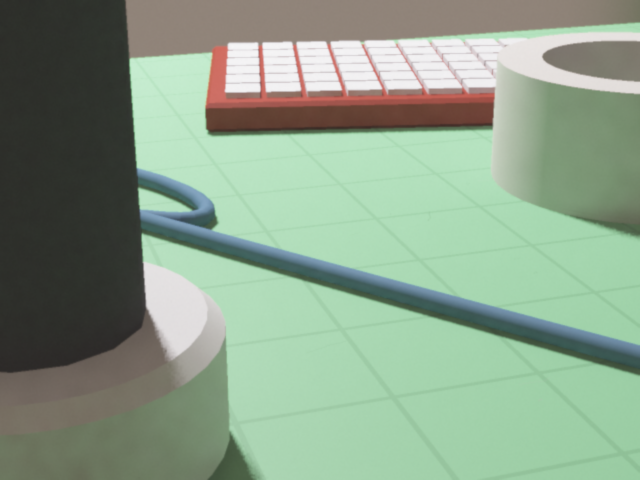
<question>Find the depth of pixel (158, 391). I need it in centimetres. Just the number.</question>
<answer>22.5</answer>
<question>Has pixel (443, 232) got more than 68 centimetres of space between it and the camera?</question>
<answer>no</answer>
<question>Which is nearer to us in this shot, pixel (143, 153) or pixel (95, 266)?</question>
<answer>pixel (95, 266)</answer>
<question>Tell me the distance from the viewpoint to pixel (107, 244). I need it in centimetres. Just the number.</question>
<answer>22.8</answer>
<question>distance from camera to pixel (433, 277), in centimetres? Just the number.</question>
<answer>35.8</answer>
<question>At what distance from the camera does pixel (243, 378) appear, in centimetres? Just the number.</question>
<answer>29.7</answer>
